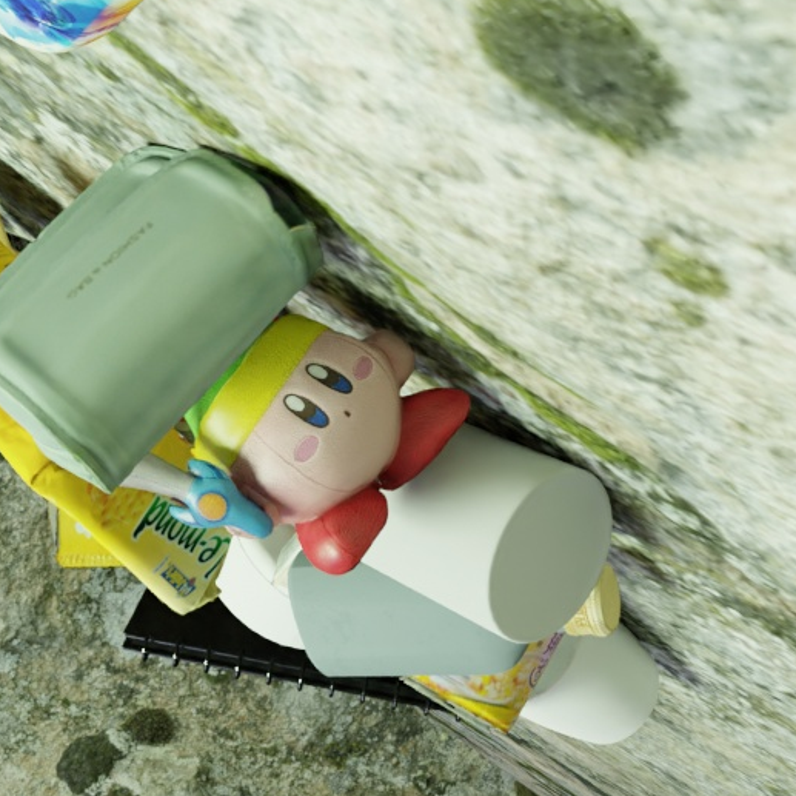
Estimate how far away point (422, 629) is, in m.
0.684
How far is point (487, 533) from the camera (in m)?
0.599
